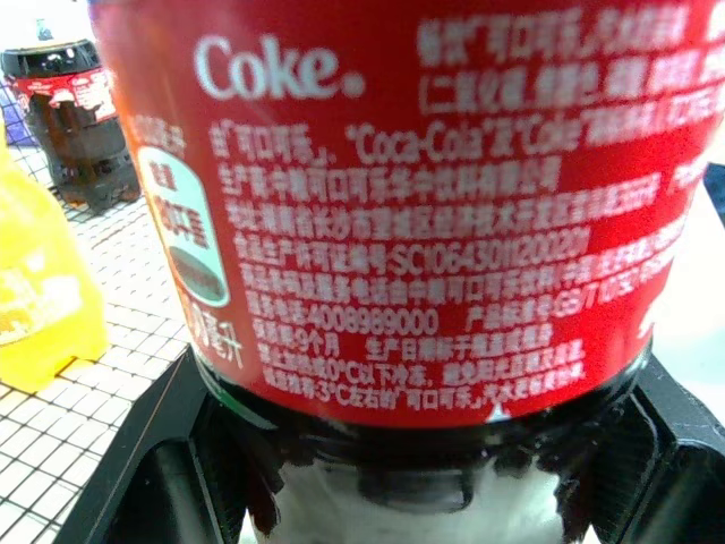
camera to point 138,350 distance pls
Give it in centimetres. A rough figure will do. 22 centimetres
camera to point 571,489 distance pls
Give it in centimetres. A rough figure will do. 6 centimetres
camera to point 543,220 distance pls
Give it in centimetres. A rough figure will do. 4 centimetres
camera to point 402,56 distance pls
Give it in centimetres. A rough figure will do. 4 centimetres
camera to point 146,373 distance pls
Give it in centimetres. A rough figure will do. 21 centimetres
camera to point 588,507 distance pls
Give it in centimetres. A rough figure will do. 7 centimetres
